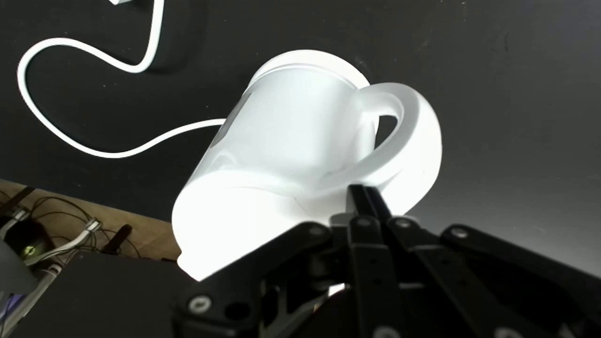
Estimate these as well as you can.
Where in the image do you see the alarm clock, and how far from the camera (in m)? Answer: Alarm clock not visible.
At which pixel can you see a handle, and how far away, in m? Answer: 418,141, 0.181 meters
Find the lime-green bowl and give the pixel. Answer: Lime-green bowl not visible.
